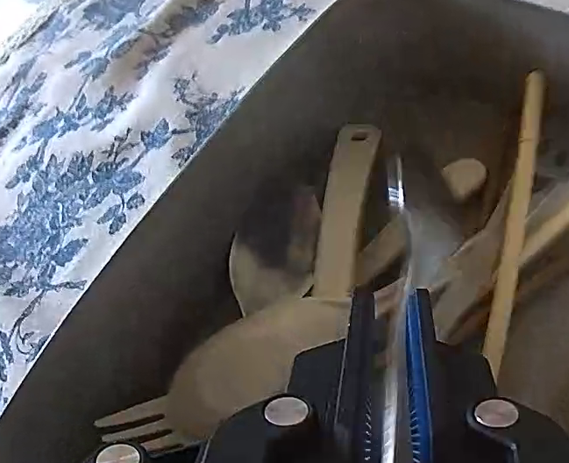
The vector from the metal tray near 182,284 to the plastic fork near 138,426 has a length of 4.6 cm.
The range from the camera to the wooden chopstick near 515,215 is 14.5 cm.
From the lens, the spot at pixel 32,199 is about 25.2 cm away.
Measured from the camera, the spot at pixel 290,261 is 16.3 cm away.
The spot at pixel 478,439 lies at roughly 7.5 cm from the camera.
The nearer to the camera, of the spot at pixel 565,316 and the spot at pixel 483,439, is the spot at pixel 483,439.
